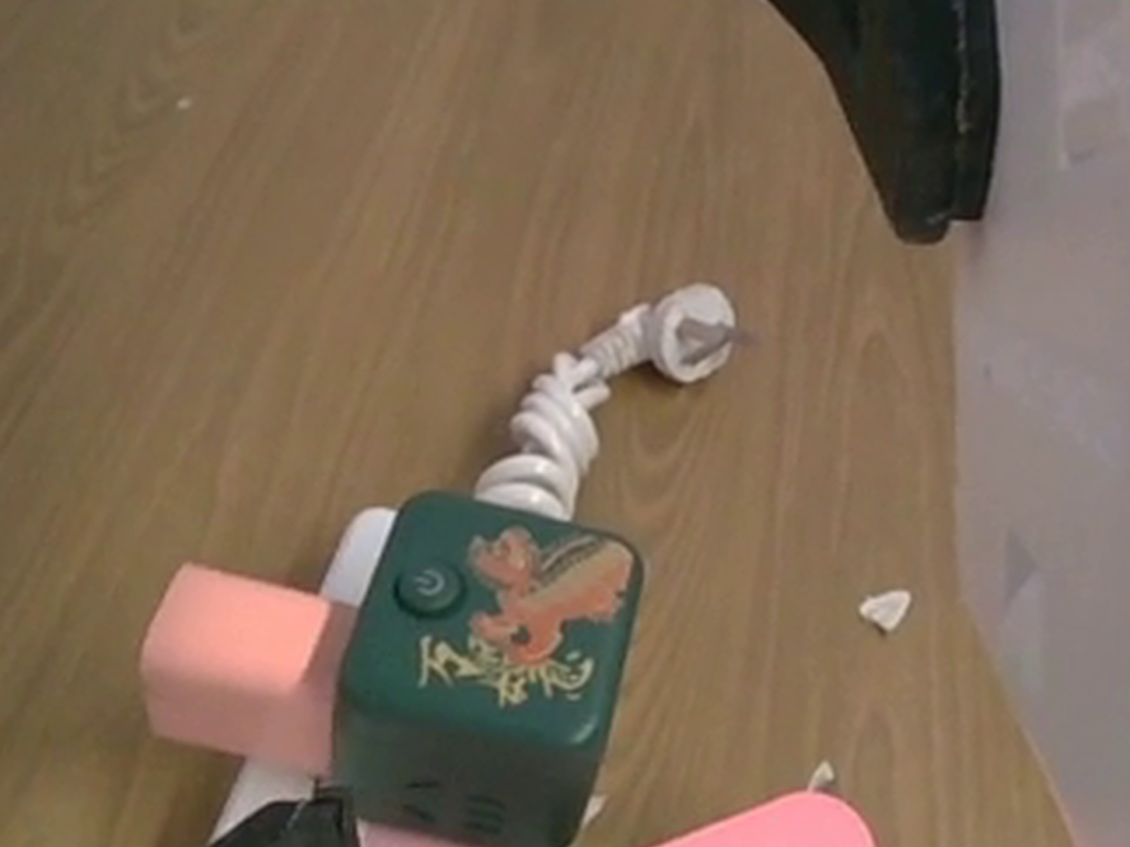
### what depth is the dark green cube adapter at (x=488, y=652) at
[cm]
roughly 28.2 centimetres

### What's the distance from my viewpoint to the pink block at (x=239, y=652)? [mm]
roughly 289 millimetres

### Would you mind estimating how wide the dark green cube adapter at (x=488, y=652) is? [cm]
roughly 5.5 centimetres

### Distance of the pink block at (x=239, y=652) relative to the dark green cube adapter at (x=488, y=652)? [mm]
roughly 54 millimetres

